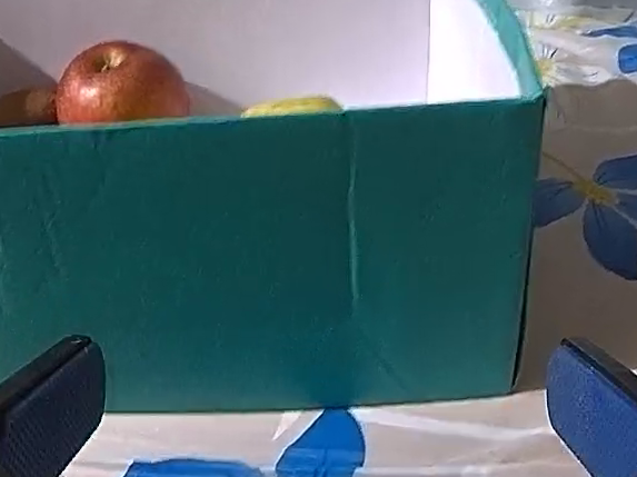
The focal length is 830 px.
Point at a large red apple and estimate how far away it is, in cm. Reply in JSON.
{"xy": [117, 79], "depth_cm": 36.8}
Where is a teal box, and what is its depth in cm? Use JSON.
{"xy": [326, 259], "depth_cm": 23.4}
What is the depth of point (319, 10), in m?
0.408
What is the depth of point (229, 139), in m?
0.213
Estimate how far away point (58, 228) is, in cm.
22.5
